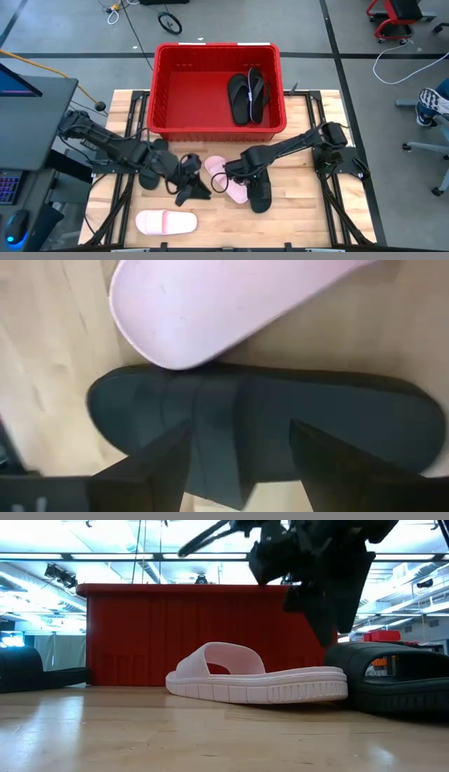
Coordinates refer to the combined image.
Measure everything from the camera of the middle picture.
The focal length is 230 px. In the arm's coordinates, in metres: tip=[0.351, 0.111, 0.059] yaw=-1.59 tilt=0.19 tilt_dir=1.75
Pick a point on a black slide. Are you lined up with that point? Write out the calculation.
Black slide: pixel (266, 421)
Spot straight below the gripper: (249, 401)
Error right in the image: about 0.011 m
Error up in the image: about -0.017 m
Image right, in the arm's axes = (cos(yaw), sin(yaw)) = (cos(-1.59), sin(-1.59)) = (-0.019, -1.000)
Image up, in the arm's axes = (-sin(yaw), cos(yaw)) = (1.000, -0.019)
Move = error right * image right + error up * image up = 0.011 * (-0.019, -1.000) + (-0.017) * (1.000, -0.019) = (-0.017, -0.011) m
New position = tip + move = (0.351, 0.111) + (-0.017, -0.011) = (0.334, 0.100) m
Distance to move = sqrt((-0.017)^2 + (-0.011)^2) = 0.02025 m
Lined up (within 0.02 m)? 0.02025 >= 0.02, so no
